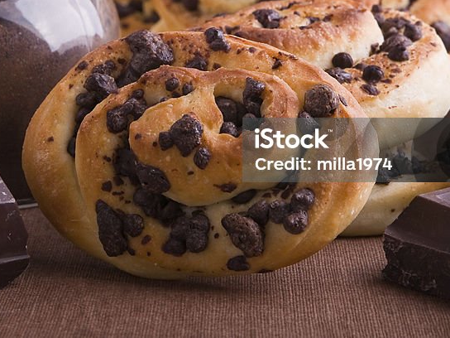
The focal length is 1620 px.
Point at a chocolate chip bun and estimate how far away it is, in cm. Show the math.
Pixel: (183, 156)
Edge pixels: (25, 140), (373, 184)
Apparent span = sqrt((373 - 25)^2 + (184 - 140)^2) = 351 px
Real span: about 9.8 cm
Distance from the camera = focal length * real span / apparent span = 1620 * 9.8 / 351 = 45.2 cm
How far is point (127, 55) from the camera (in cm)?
48.1
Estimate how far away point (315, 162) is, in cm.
44.6
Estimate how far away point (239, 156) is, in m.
0.441
